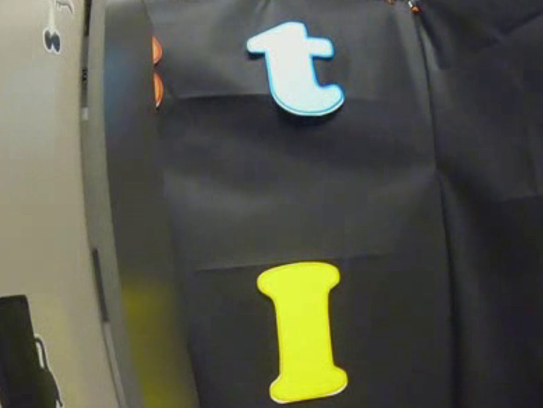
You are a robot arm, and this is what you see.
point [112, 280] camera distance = 357 mm
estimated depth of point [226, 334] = 901 mm
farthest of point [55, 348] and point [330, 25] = Point [330, 25]
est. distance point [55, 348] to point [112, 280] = 115 mm
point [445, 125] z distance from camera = 1056 mm
